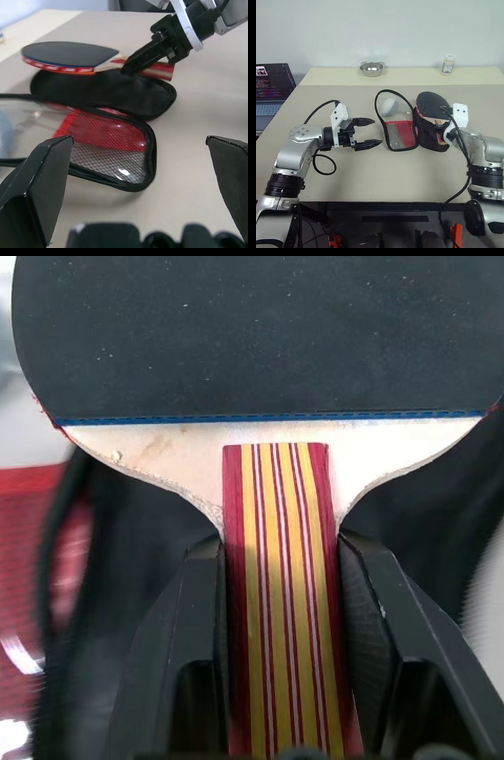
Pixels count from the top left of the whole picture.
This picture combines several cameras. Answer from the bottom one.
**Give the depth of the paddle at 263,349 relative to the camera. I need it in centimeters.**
Approx. 11 cm.

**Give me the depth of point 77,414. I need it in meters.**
Approx. 0.10 m.

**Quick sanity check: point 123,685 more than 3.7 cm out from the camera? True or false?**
True.

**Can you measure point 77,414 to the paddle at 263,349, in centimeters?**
Approx. 5 cm.

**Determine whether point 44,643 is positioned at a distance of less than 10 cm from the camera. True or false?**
False.

